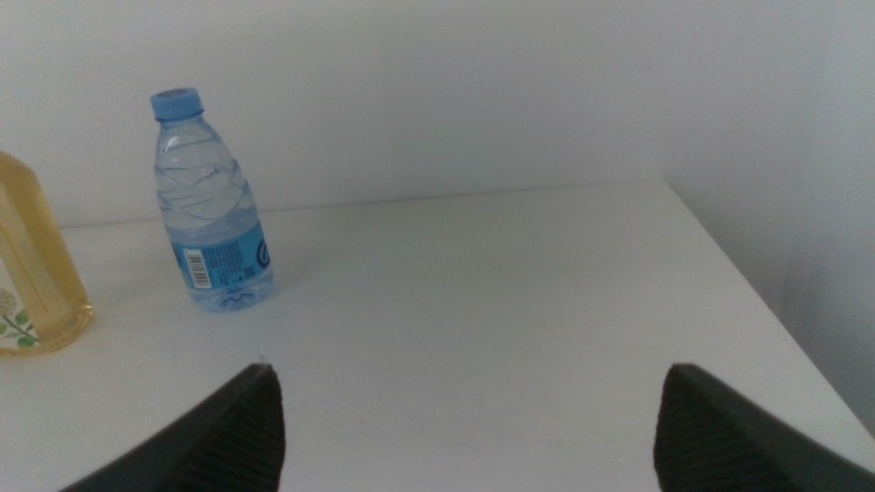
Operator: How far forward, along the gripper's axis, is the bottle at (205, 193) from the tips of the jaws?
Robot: Approximately 32.3 centimetres
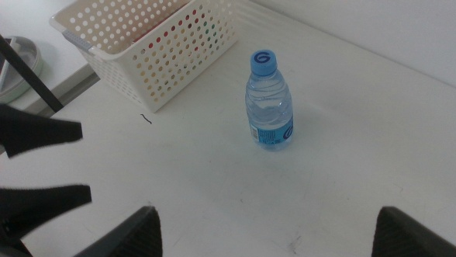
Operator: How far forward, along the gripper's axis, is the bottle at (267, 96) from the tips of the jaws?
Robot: Approximately 33.4 centimetres
